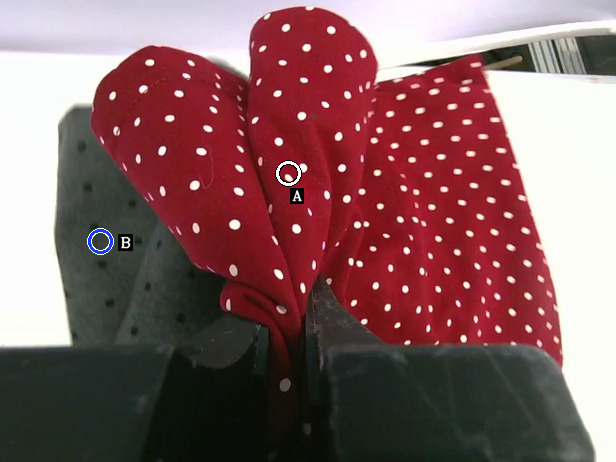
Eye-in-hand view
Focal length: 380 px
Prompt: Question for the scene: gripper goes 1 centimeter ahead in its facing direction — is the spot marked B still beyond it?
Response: Yep.

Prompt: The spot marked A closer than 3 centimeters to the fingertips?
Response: Nope.

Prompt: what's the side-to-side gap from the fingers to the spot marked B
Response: Just about 9.5 centimeters left.

